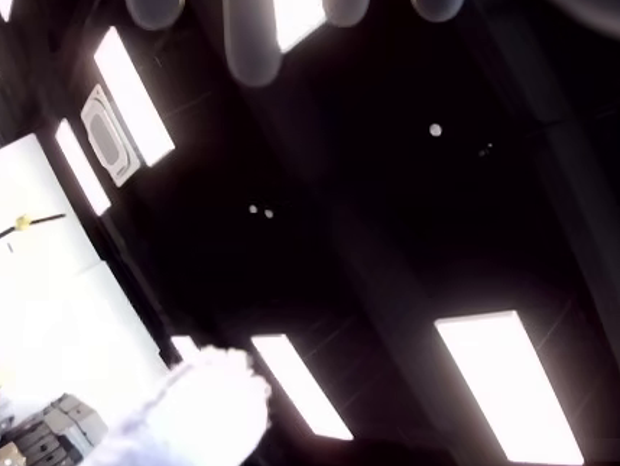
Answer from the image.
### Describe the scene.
The camera looks up at a dark ceiling with several bright rectangular lights. Rounded grey shapes hang into view along the top edge. At the lower left are a bright white area, a blurry white object with a bumpy edge, and some brownish-grey shapes.

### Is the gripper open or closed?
Can't tell from this view.

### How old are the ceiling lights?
Can't tell from the photo.

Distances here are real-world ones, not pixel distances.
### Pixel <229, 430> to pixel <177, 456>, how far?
1.6 cm.

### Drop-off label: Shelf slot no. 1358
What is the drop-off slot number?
The drop-off slot number is 1358.

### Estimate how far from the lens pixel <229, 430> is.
14.3 cm.

